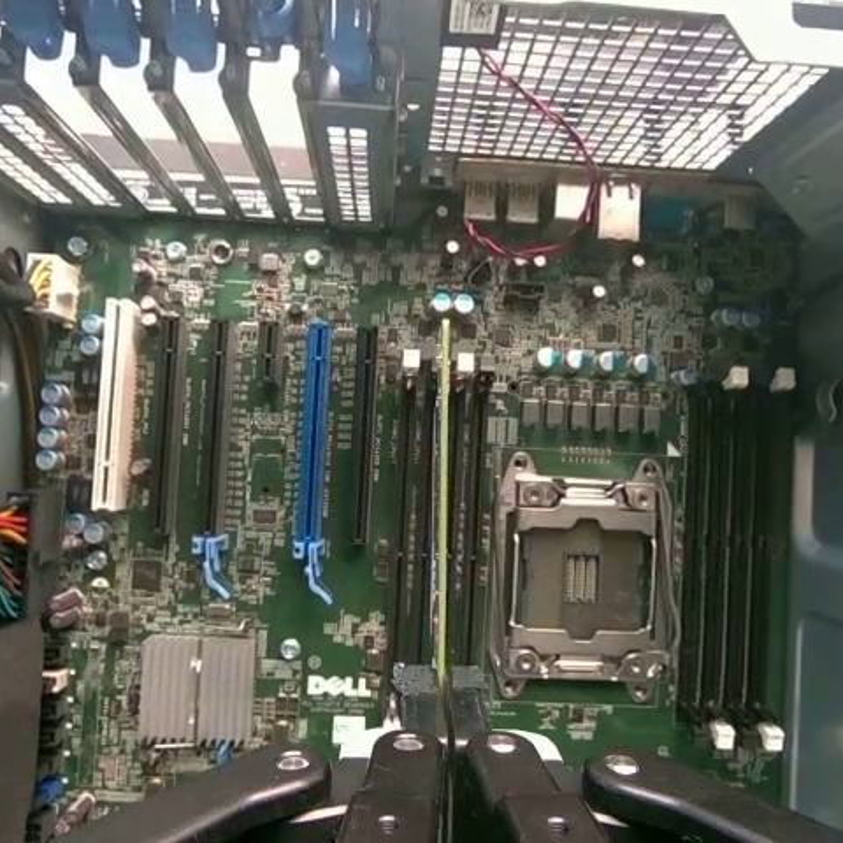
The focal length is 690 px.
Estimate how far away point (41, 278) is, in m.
0.267
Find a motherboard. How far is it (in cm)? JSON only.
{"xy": [346, 457], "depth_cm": 29.5}
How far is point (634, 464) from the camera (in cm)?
30.0
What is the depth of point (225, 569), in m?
0.292
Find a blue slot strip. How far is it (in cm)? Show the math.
Location: (308, 548)
Endpoints: (310, 324), (312, 592)
Span in the image = sqrt((312 - 310)^2 + (592 - 324)^2) = 268 px
True span: about 11.0 cm
Distance from the camera = focal length * true span / span in the image = 690 * 11.0 / 268 = 28.3 cm
